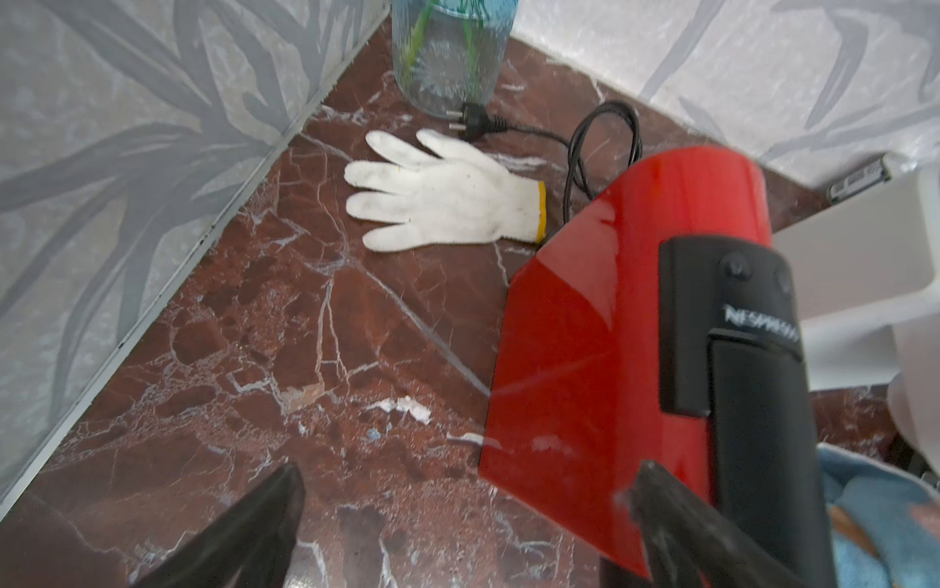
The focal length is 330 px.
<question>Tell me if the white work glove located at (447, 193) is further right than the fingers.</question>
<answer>No.</answer>
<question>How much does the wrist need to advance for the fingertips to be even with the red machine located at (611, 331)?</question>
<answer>77 mm.</answer>
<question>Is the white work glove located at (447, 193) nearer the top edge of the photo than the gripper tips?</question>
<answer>Yes.</answer>
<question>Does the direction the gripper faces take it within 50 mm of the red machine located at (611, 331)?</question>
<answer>No.</answer>
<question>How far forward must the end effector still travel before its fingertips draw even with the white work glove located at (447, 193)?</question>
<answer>291 mm.</answer>
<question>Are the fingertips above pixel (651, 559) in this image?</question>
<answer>Yes.</answer>
